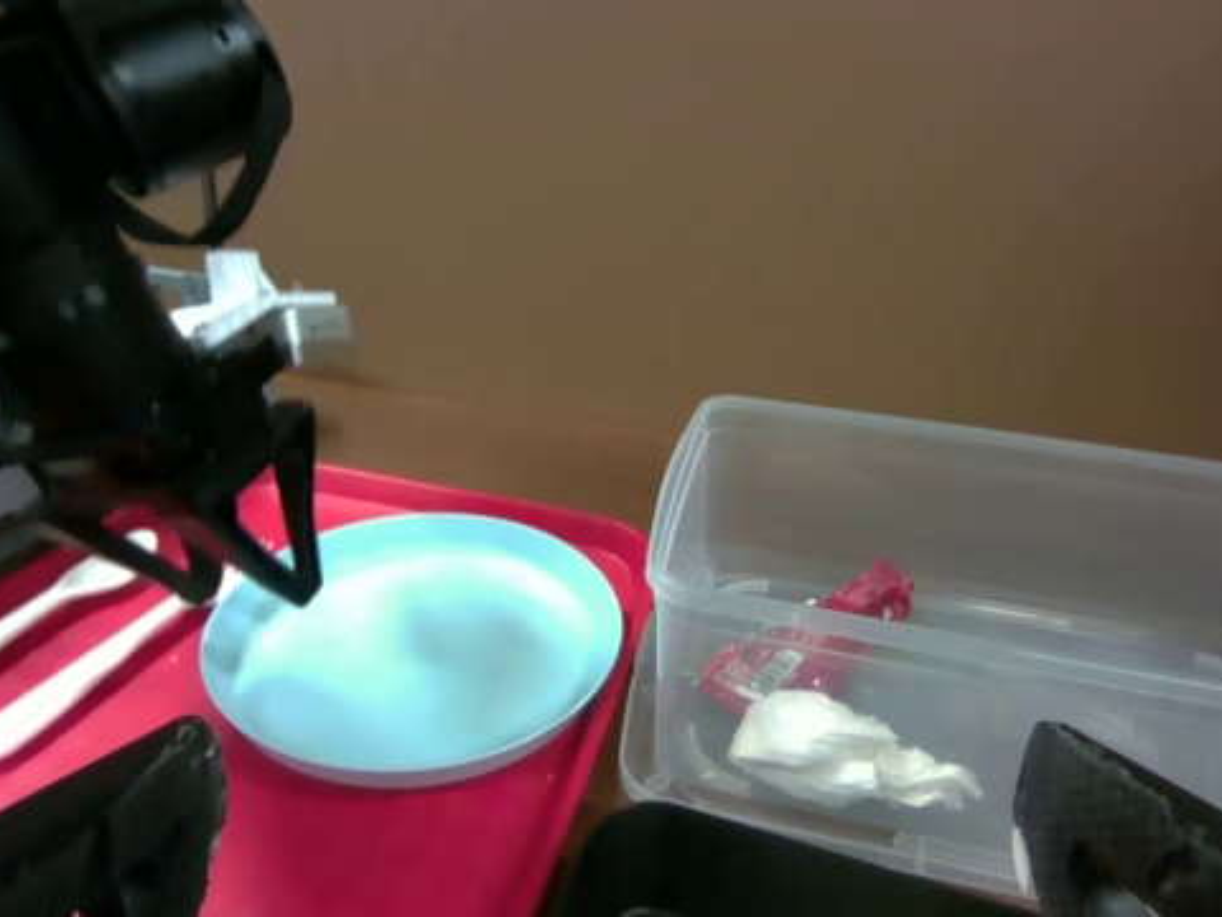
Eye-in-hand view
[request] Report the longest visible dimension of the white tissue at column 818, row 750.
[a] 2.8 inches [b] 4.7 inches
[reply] [a]
